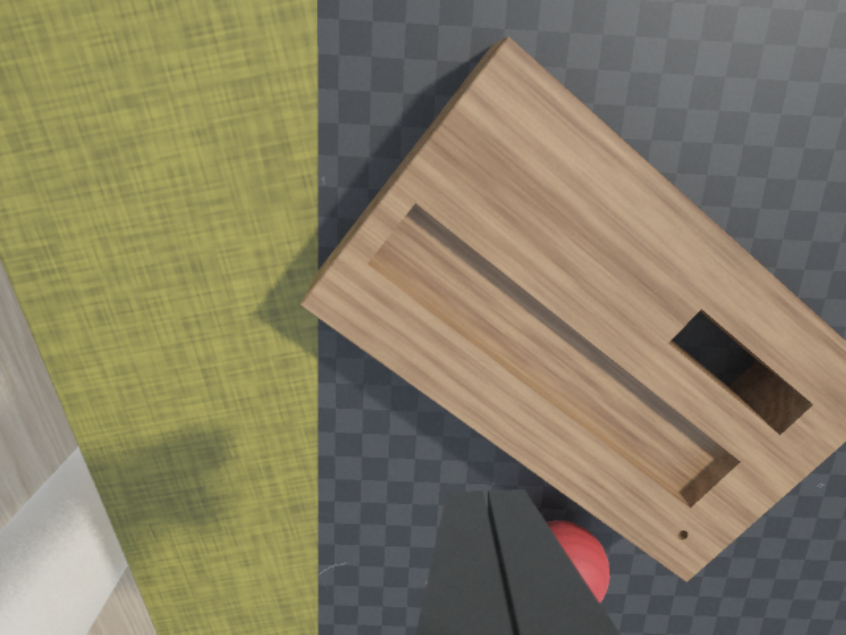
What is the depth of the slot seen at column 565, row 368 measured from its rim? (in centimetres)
Around 0.9 centimetres
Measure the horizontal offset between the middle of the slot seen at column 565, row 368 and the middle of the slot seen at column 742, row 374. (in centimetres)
Around 6.3 centimetres
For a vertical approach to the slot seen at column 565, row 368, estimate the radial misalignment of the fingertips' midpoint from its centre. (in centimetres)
Around 4.2 centimetres
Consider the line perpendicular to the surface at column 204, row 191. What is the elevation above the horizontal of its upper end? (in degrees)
Around 90 deg
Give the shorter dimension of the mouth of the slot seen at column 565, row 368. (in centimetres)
Around 2.6 centimetres
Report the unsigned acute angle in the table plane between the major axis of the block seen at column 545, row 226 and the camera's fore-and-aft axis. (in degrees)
Around 49 deg
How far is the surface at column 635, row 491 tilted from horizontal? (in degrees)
Around 0 deg
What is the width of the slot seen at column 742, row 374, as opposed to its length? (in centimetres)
Around 1.6 centimetres
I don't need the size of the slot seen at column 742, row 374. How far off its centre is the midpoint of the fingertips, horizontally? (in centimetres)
Around 10.4 centimetres
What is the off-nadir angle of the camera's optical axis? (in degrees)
Around 19 deg
